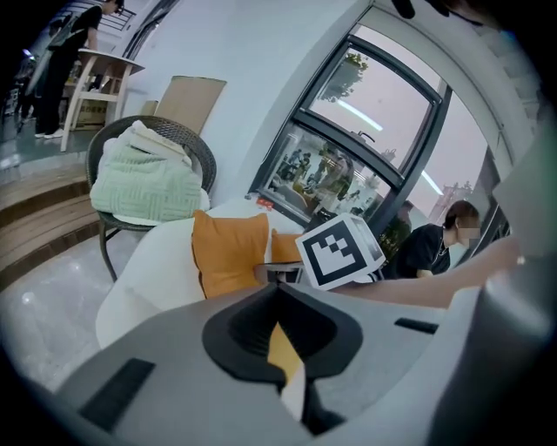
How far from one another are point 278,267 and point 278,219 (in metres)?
0.40

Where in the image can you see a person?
(435, 247)

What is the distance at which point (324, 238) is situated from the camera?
5.23 inches

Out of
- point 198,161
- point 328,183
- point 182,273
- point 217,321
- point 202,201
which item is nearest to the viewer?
point 217,321

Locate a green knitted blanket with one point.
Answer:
(144, 188)

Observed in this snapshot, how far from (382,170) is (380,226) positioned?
15.42 inches

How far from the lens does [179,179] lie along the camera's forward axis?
35.7 centimetres

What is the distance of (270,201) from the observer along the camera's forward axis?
968mm

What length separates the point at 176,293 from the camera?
25.6 centimetres

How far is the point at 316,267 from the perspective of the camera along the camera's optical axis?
12.8cm

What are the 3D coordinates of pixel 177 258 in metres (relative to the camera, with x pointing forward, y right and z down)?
(0.295, -0.267, 0.101)

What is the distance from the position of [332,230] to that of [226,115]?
2.626 feet

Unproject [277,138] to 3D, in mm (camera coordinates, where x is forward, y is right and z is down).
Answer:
(782, 0, -542)

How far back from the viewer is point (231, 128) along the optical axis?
58.8 cm

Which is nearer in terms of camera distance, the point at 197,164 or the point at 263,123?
the point at 263,123

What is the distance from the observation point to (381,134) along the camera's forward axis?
0.67 m

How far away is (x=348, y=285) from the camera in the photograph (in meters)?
0.13

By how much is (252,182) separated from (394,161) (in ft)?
3.38

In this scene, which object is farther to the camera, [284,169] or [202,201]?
[284,169]
